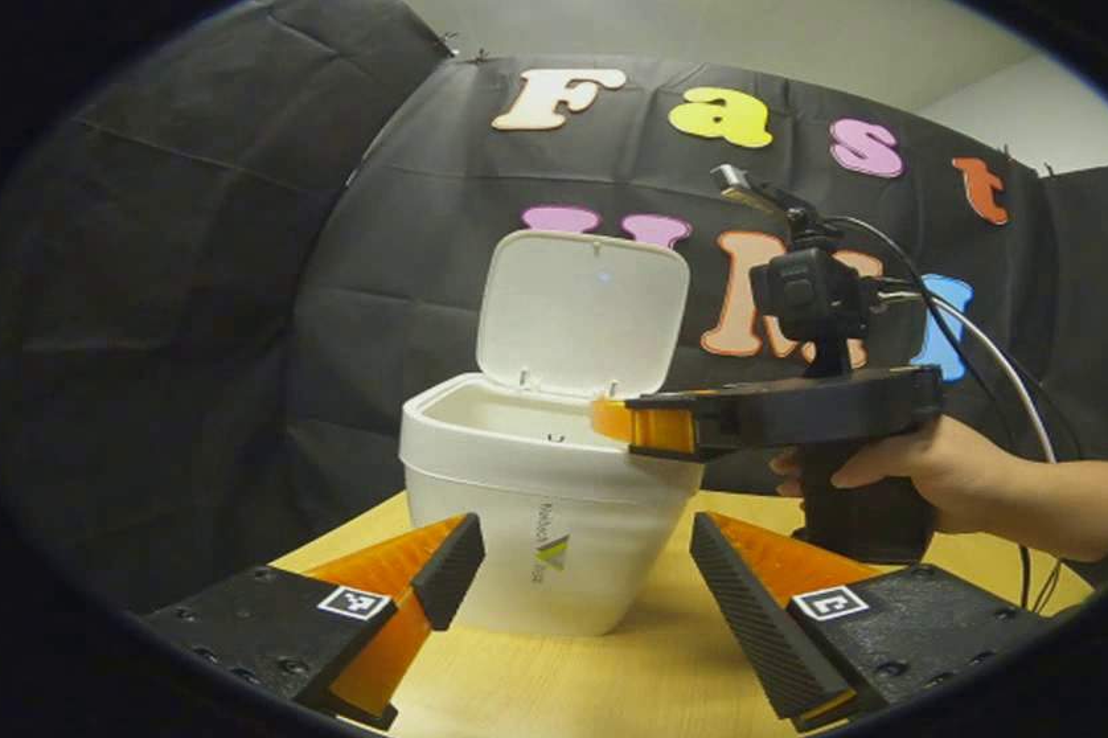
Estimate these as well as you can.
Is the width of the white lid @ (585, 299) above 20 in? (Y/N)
N
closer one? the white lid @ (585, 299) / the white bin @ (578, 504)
The white bin is closer to the camera.
